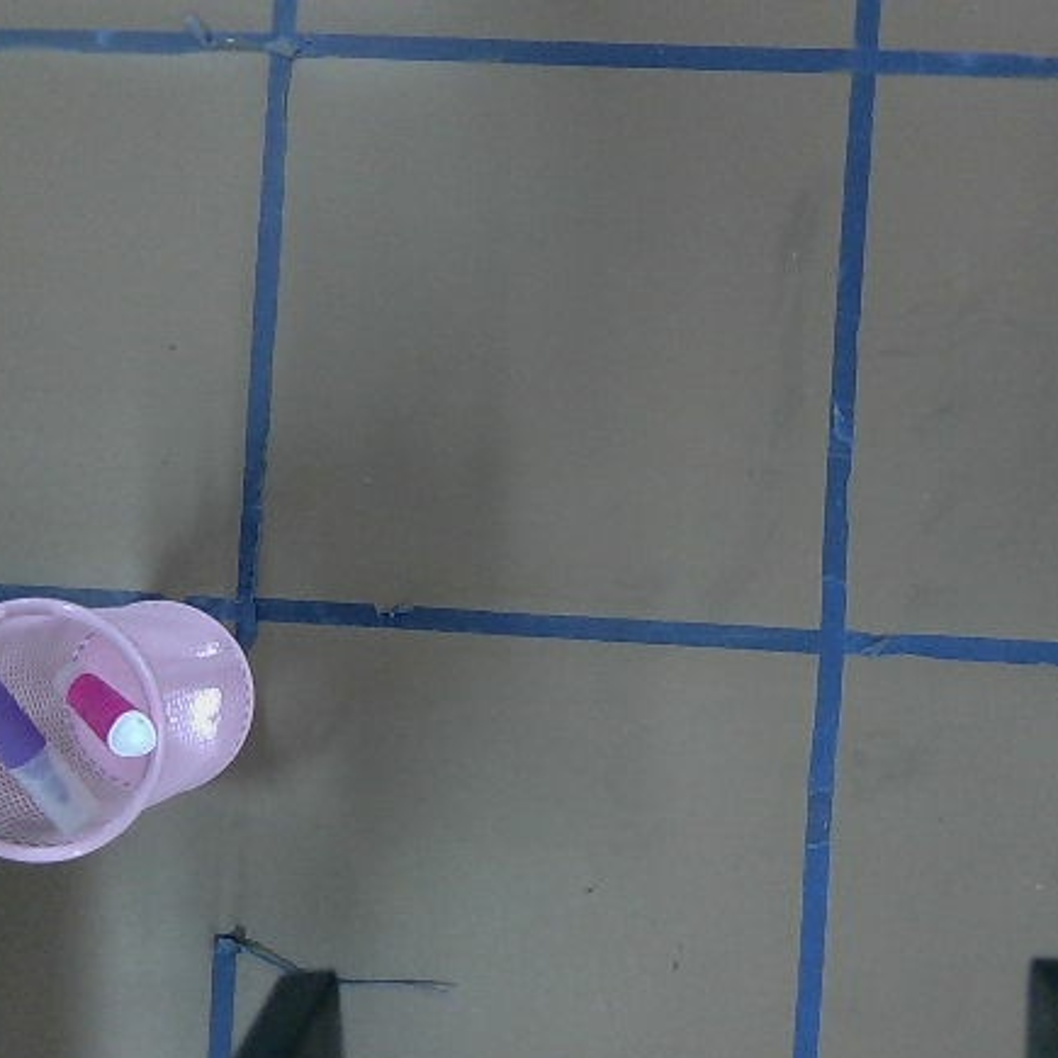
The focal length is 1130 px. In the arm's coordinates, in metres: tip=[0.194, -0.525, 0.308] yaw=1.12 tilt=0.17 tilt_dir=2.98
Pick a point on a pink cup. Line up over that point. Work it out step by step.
Pink cup: at (159, 650)
Spot straight below the gripper: (665, 762)
Offset right in the picture ≈ -0.182 m
Offset up in the picture ≈ 0.052 m
Picture right, in the arm's axes = (cos(yaw), sin(yaw)) = (cos(1.12), sin(1.12)) = (0.436, 0.900)
Picture up, in the arm's axes = (-sin(yaw), cos(yaw)) = (-0.900, 0.436)
Move = offset right × picture right + offset up × picture up = -0.182 × (0.436, 0.900) + 0.052 × (-0.900, 0.436) = (-0.126, -0.141) m
New position = tip + move = (0.194, -0.525) + (-0.126, -0.141) = (0.068, -0.666) m
Distance to move = √((-0.126)² + (-0.141)²) = 0.189 m
Lined up to begin with (within 0.02 m)? 0.189 ≥ 0.02, so no
